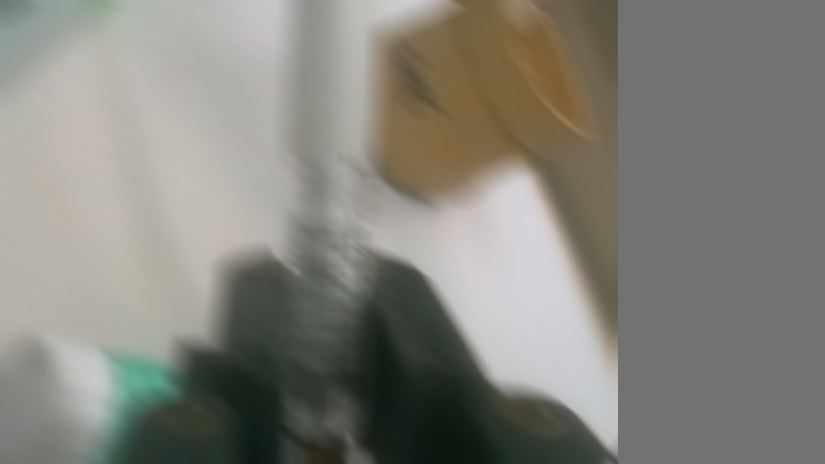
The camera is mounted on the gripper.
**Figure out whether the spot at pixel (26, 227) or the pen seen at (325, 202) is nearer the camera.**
the pen seen at (325, 202)

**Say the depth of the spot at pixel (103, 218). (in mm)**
180 millimetres

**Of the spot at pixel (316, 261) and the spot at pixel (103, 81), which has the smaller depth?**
the spot at pixel (316, 261)

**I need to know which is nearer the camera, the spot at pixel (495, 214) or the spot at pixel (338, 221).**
the spot at pixel (338, 221)

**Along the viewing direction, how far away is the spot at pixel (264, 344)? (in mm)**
79 millimetres

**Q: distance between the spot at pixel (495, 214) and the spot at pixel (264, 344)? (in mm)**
347 millimetres

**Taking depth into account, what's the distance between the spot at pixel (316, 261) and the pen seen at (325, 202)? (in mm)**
8 millimetres

